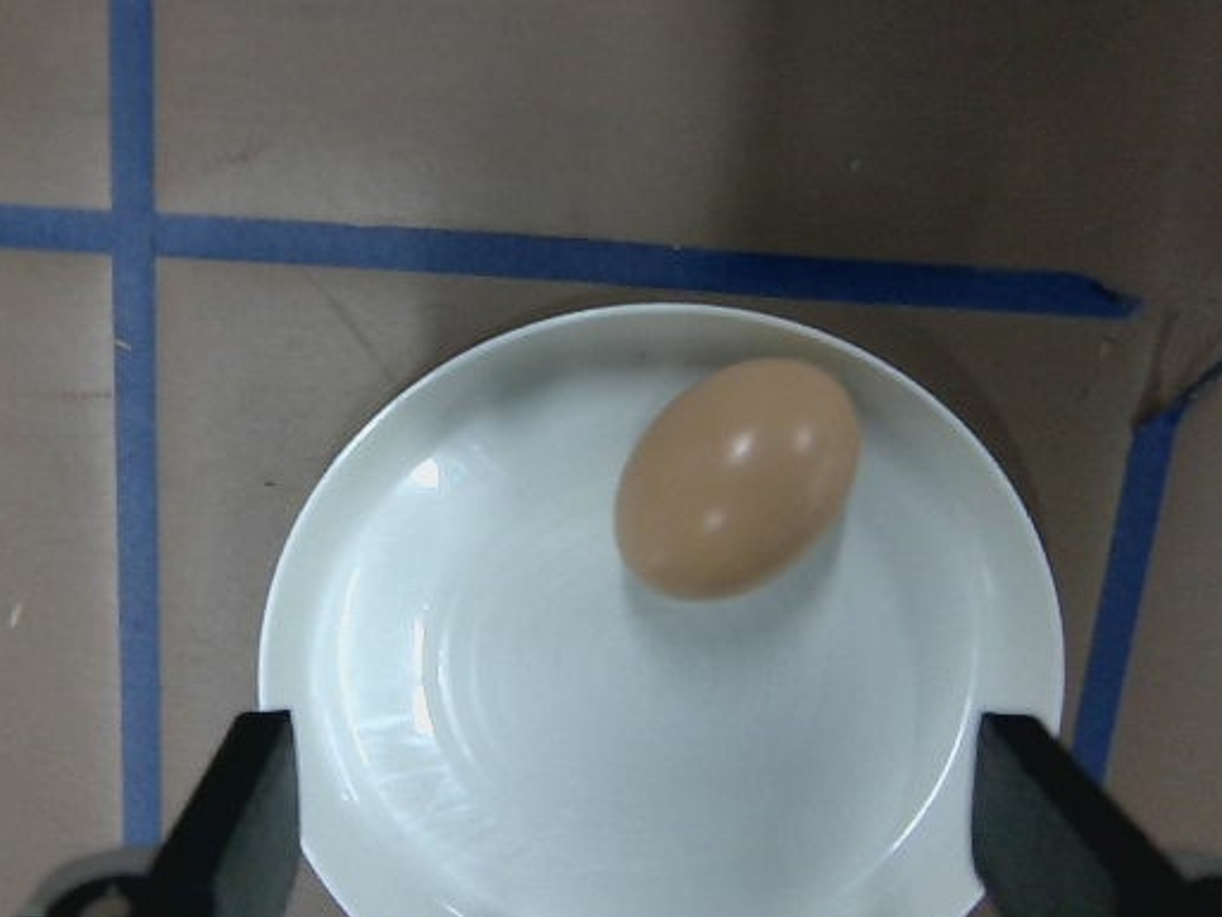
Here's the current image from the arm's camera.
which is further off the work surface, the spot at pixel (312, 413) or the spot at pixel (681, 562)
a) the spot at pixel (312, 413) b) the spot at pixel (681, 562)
b
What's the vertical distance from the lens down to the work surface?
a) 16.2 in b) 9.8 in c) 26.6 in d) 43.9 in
b
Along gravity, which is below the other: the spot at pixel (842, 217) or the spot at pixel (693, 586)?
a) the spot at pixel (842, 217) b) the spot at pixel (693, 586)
a
